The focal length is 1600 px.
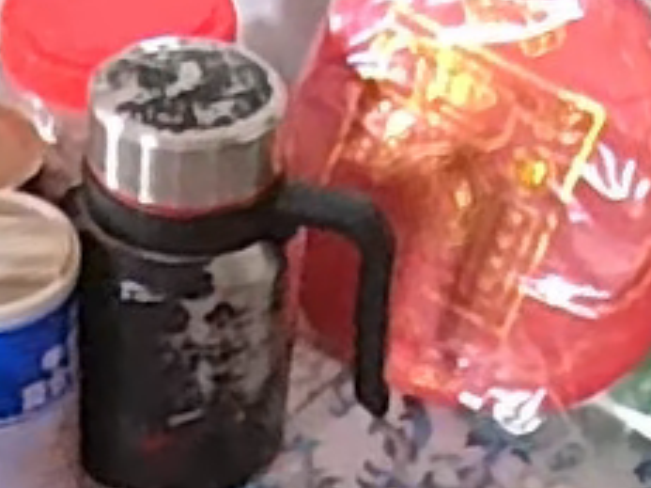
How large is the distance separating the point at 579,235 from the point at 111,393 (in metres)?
0.19

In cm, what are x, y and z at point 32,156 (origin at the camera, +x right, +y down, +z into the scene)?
(-11.1, -3.3, 60.2)

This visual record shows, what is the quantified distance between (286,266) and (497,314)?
3.89 inches

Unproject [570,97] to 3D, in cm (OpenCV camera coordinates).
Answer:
(9.1, -5.5, 60.1)

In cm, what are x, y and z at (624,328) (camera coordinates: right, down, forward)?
(11.3, 3.2, 60.8)

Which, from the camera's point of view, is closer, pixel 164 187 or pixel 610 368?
pixel 164 187

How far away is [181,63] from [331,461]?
180 mm

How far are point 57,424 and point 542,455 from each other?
20.0 centimetres

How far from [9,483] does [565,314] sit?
21.9cm

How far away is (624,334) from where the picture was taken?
0.61 metres

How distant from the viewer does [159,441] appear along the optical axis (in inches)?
23.14

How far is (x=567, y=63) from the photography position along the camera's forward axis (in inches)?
23.63

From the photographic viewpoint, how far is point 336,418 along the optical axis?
2.155 feet

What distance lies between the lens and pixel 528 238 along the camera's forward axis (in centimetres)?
61.9

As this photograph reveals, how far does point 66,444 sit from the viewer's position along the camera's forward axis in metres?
0.59

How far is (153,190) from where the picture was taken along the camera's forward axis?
1.801ft

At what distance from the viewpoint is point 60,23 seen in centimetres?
64.2

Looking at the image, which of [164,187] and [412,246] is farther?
[412,246]

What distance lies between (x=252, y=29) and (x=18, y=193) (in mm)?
200

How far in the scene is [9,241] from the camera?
536 mm

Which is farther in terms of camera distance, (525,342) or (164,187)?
(525,342)
